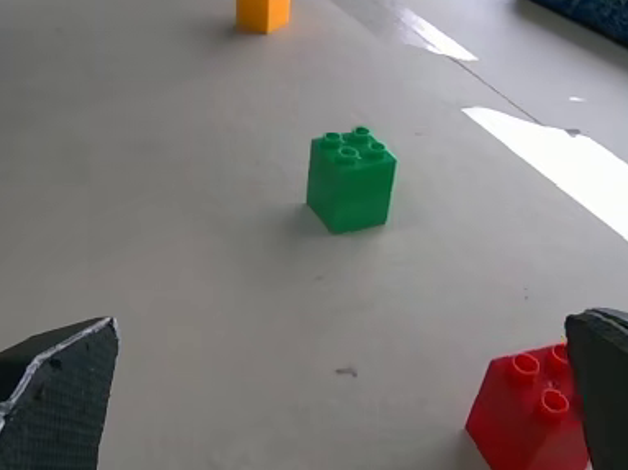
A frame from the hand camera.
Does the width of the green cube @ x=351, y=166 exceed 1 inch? yes
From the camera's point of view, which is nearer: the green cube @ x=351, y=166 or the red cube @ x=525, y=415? red cube
